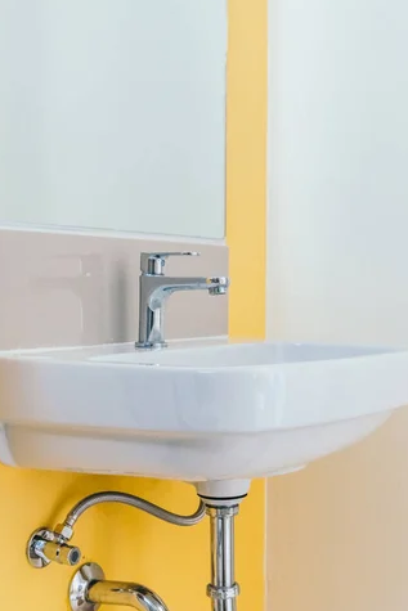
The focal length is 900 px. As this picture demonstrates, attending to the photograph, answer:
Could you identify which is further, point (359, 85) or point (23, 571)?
point (359, 85)

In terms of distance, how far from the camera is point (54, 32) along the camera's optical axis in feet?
3.69

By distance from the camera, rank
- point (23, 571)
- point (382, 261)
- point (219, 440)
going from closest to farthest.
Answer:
1. point (219, 440)
2. point (23, 571)
3. point (382, 261)

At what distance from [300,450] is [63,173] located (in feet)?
1.54

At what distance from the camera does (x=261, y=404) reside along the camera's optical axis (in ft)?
2.70

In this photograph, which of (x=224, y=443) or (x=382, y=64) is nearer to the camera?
(x=224, y=443)

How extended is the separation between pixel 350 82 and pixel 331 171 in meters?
0.15

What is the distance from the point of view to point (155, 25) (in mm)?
1349

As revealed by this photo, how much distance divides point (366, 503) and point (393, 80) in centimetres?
69

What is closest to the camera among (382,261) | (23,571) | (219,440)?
(219,440)

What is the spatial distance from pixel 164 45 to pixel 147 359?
1.83 ft

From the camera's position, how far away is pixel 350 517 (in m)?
1.49

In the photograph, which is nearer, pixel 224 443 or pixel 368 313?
pixel 224 443

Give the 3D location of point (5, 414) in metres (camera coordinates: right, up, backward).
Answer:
(-0.20, -0.11, -0.92)

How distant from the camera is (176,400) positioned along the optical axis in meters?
0.83

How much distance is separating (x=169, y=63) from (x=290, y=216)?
13.8 inches

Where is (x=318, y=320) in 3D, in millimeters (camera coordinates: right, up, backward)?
(193, -26, -1525)

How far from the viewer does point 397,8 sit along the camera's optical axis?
1.46m

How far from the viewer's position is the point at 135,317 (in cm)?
122

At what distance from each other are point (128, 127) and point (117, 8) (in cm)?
16

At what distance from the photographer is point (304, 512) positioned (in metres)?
1.54

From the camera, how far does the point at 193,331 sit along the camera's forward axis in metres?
1.36

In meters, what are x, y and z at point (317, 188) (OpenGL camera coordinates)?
(0.19, 0.20, -1.54)
